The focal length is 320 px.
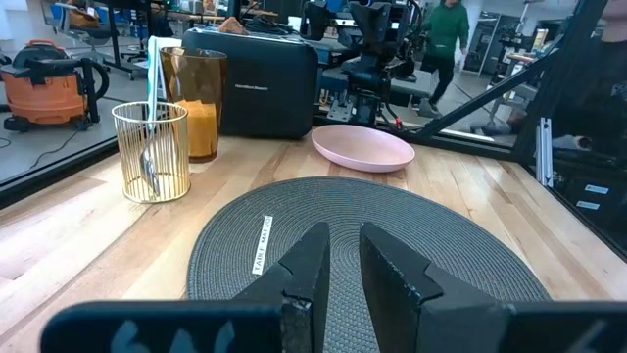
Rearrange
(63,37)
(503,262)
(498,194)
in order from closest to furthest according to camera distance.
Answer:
(503,262) < (498,194) < (63,37)

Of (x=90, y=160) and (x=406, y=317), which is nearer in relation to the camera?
(x=406, y=317)

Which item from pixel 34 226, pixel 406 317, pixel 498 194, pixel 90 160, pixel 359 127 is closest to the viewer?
pixel 406 317

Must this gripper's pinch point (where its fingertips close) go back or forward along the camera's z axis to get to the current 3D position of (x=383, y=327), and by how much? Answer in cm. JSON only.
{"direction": "back", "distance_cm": 2.9}

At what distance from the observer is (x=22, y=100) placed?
2403 mm

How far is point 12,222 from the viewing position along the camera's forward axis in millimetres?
319

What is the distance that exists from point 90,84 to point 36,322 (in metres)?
3.204

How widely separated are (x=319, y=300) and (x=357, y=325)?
0.226 m

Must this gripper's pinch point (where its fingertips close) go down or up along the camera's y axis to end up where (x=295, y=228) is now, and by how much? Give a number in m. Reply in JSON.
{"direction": "down", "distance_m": 0.039}

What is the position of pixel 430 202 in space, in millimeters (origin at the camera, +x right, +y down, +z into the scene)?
(172, 34, 479)

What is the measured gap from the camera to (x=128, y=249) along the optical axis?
310 mm

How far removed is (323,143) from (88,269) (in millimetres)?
435

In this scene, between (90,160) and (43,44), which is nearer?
(90,160)

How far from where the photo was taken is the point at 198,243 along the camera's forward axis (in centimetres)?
33.1

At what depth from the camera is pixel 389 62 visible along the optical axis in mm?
675

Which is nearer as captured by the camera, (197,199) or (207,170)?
(197,199)

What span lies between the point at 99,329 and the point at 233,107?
567 mm

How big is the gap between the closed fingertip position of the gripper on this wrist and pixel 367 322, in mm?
195

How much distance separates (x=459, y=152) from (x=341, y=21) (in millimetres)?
387

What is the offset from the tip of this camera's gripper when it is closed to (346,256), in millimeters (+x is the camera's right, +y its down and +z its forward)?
(22, 64, 234)

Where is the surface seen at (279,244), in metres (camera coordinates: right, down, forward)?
(-0.040, 0.071, 0.348)

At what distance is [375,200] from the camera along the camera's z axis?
18.12 inches

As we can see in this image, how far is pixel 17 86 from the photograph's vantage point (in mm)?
2364

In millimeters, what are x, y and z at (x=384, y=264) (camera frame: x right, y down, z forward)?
(17, 21, 78)

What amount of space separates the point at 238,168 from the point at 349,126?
284mm

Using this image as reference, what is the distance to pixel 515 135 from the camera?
729 millimetres

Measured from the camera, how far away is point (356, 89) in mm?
707
